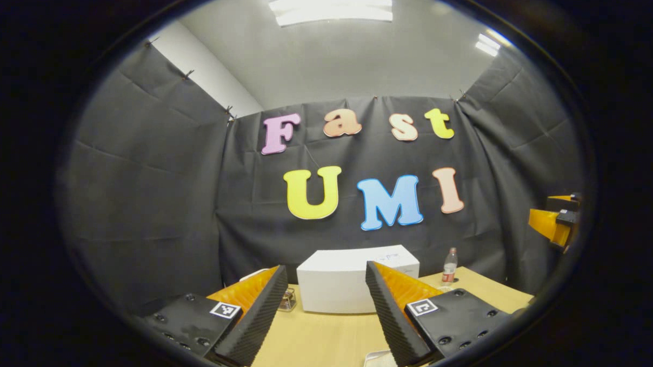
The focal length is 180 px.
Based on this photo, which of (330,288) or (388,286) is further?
(330,288)

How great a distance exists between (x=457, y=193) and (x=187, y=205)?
1.676 metres

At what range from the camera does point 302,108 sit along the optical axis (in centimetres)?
128.1

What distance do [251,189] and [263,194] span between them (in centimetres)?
10.6

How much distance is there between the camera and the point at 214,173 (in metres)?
1.051

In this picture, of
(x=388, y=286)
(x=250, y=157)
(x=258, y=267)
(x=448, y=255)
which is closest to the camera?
(x=388, y=286)

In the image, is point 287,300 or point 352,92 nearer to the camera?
point 287,300

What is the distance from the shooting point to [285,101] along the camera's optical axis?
282.7 cm

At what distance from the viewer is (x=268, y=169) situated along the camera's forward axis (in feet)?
3.654

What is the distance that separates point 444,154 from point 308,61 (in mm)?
2325

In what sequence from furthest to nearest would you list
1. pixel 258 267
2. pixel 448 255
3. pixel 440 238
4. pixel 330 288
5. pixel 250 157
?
pixel 250 157, pixel 258 267, pixel 440 238, pixel 448 255, pixel 330 288

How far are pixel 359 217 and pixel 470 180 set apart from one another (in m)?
0.851

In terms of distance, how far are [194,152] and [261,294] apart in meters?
1.186

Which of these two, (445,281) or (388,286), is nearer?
(388,286)

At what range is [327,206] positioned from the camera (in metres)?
0.981

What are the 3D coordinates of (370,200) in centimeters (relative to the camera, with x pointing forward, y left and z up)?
(97.1, -25.1, -10.9)

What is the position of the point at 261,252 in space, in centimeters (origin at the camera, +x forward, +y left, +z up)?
(93.2, 39.9, -48.2)

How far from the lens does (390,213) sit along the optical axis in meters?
0.934

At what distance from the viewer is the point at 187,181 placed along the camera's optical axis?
2.630 feet

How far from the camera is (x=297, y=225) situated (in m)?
0.966

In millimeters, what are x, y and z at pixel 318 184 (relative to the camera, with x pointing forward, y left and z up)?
(1035, 47, -7)

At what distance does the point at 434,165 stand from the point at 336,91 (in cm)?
234.4

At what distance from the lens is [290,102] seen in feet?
9.408
